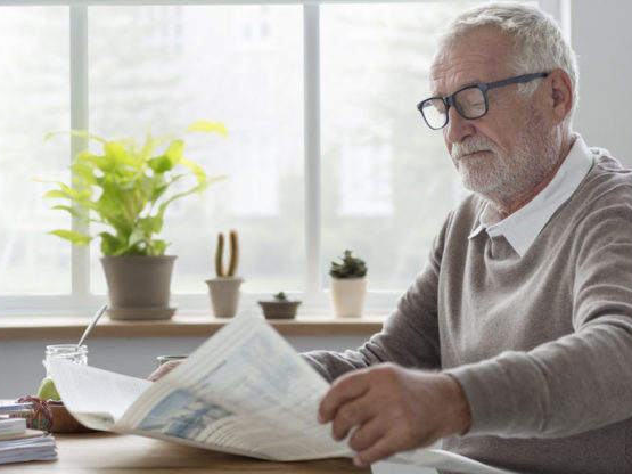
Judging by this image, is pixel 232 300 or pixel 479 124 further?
pixel 232 300

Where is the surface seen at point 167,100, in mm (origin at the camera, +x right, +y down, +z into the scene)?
(-478, -439, 2854)

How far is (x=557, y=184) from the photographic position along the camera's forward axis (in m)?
1.45

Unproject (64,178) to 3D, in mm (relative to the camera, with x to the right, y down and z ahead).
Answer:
(-807, -188, 2827)

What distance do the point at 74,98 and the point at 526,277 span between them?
1.85 metres

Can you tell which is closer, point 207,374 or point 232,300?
point 207,374

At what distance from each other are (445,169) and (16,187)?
4.56ft

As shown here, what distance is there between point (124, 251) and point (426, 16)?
48.2 inches

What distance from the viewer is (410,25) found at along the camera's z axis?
113 inches

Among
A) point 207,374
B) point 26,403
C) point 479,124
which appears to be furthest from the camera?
point 479,124

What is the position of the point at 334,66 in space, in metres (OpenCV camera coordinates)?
(0.06, -0.55, 2.87)

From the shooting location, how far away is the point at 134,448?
1.17m

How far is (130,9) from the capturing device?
111 inches

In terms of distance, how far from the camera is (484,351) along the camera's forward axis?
4.78ft

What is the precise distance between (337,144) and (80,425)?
1.72 m

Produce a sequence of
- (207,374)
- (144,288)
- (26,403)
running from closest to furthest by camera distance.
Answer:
(207,374) < (26,403) < (144,288)

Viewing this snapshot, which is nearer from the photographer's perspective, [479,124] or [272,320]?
[479,124]

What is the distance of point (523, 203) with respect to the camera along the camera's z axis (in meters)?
1.53

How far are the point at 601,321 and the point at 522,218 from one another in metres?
0.48

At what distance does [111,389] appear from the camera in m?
1.16

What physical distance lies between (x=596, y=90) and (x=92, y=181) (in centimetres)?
150

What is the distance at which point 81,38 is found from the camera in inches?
111

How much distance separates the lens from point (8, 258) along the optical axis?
9.33 ft
